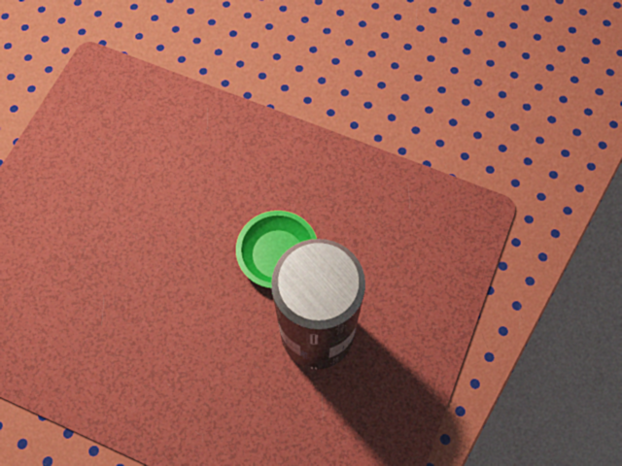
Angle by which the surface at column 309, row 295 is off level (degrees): 0
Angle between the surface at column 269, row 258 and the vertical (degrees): 90
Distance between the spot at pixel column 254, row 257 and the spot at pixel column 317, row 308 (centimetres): 15.7
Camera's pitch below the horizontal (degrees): 69
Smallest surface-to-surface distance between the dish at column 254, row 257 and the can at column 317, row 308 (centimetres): 1.1
